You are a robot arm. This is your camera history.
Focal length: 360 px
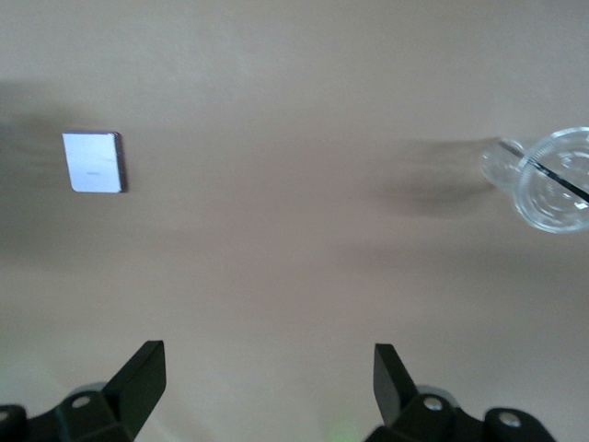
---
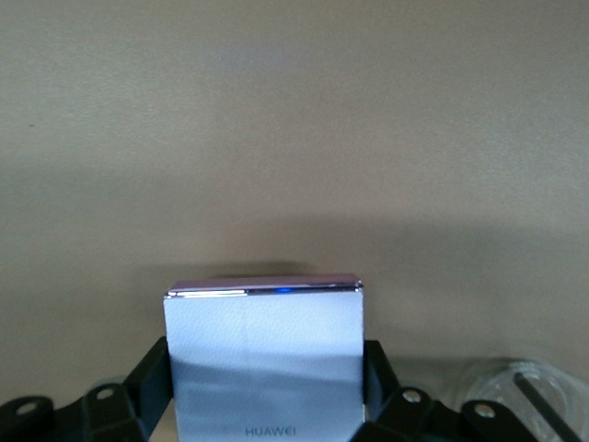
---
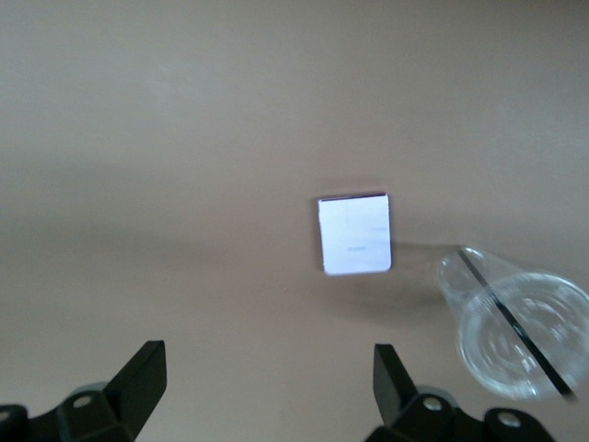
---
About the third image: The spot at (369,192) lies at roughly 39.1 cm from the camera.
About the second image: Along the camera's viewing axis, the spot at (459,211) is 16.9 cm out.
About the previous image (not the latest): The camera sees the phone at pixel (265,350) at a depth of 13.1 cm.
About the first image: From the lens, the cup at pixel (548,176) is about 33.0 cm away.
